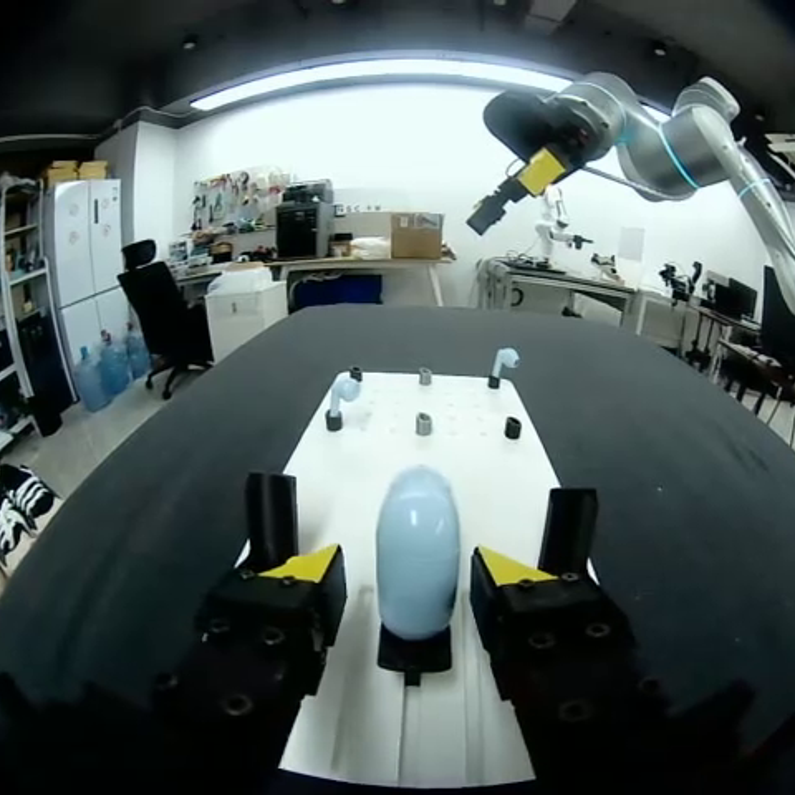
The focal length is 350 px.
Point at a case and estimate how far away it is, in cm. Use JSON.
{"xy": [419, 555], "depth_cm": 8.3}
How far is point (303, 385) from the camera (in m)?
0.319
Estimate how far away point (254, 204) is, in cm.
254.3
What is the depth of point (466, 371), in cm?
35.4
